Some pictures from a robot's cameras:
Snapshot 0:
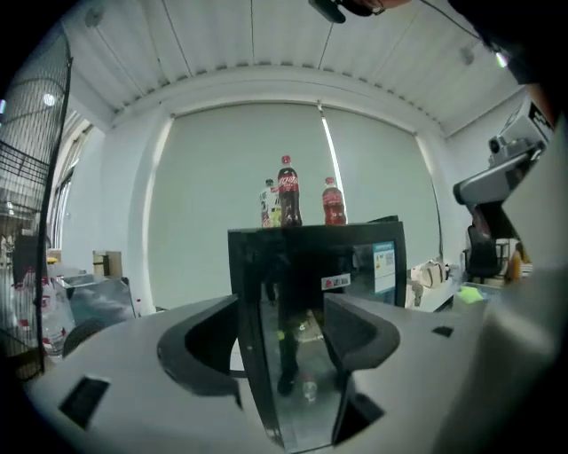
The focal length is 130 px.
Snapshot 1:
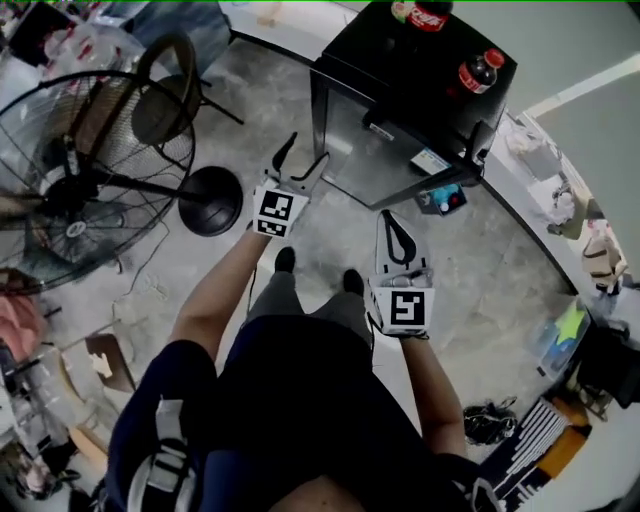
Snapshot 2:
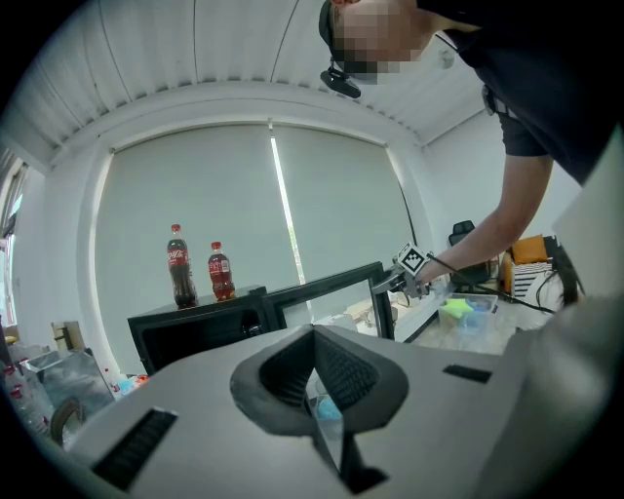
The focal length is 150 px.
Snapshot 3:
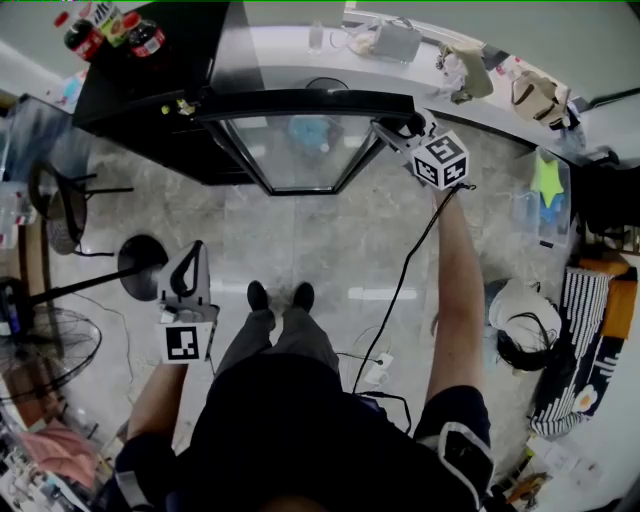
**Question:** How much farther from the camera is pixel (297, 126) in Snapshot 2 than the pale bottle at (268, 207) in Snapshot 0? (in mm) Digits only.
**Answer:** 827

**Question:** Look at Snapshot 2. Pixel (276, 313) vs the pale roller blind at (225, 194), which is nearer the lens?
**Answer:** pixel (276, 313)

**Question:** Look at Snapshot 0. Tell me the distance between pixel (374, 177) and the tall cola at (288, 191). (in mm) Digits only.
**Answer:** 1289

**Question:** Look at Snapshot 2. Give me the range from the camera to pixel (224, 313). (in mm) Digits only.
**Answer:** 307

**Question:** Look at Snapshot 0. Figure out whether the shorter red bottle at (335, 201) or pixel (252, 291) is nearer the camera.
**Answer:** pixel (252, 291)

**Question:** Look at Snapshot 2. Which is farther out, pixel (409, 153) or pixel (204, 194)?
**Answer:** pixel (409, 153)

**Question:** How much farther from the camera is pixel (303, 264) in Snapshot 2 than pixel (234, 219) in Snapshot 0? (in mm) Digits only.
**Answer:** 159

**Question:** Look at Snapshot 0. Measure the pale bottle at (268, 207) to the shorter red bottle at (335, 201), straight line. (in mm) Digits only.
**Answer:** 233

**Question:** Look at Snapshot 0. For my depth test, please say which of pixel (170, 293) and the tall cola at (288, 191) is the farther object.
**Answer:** pixel (170, 293)

